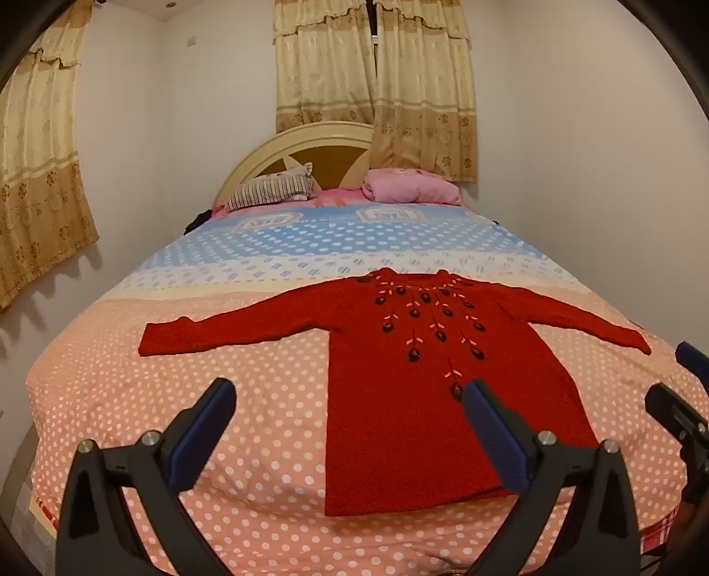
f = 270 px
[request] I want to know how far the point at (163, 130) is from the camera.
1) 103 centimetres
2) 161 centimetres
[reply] 2) 161 centimetres
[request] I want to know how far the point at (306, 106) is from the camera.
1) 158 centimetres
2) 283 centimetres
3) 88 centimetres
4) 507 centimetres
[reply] 1) 158 centimetres
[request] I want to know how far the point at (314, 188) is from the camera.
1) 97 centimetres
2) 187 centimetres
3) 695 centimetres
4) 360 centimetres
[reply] 2) 187 centimetres
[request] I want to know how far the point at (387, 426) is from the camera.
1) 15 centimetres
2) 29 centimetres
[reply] 2) 29 centimetres
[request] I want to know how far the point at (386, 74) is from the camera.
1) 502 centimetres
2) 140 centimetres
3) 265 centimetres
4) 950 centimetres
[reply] 2) 140 centimetres
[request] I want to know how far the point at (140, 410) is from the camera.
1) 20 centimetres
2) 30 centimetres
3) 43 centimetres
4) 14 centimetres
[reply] 2) 30 centimetres
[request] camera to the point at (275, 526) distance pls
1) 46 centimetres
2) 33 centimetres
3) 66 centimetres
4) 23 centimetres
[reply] 4) 23 centimetres
